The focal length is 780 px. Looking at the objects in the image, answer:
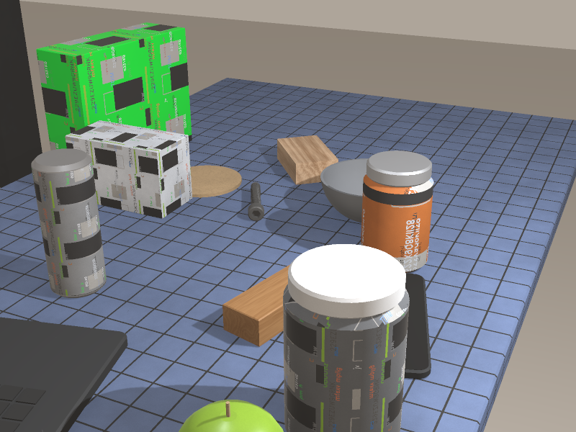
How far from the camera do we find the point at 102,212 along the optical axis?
0.910 m

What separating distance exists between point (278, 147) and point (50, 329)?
47.2 cm

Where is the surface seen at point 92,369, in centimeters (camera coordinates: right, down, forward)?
(-15.4, 12.1, 61.3)

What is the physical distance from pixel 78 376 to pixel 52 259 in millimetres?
151

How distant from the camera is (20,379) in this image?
602 mm

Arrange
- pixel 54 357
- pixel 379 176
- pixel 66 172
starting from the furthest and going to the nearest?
pixel 379 176 > pixel 66 172 > pixel 54 357

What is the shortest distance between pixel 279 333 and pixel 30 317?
0.228 metres

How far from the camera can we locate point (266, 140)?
3.727 feet

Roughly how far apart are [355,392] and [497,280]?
12.14 inches

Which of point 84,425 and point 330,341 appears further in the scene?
point 84,425

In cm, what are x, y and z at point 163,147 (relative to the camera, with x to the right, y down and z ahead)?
(-13.9, -7.6, 87.0)

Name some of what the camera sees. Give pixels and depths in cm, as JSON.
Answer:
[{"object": "jar", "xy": [398, 207], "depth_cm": 73.4}, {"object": "can", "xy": [69, 222], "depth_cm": 69.8}, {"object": "coaster", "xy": [213, 181], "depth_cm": 98.5}, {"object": "box", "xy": [137, 166], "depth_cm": 87.9}]

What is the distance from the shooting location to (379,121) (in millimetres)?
1211

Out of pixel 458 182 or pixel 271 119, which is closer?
pixel 458 182

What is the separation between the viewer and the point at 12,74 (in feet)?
8.491

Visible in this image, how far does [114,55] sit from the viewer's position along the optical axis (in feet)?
3.184

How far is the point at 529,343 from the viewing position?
1926 mm

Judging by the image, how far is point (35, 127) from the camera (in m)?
2.730
